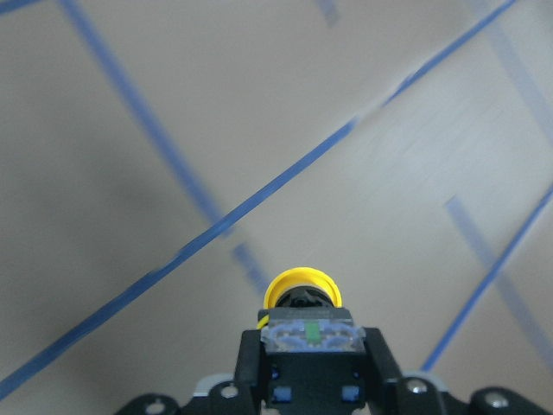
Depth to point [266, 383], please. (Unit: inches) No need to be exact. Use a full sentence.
Along the camera's viewing axis, point [266, 383] is 5 inches out.
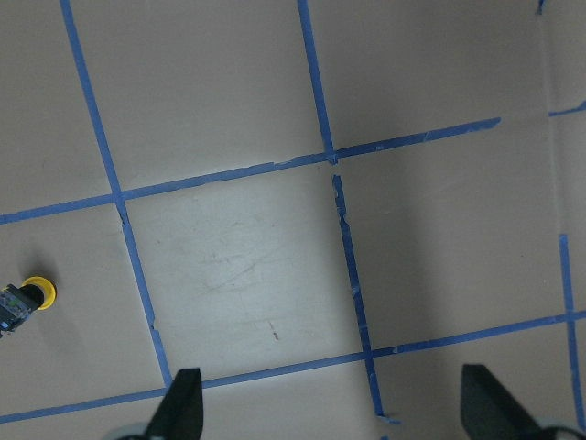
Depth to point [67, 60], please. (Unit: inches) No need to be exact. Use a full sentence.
Along the camera's viewing axis, point [67, 60] is 17 inches out.
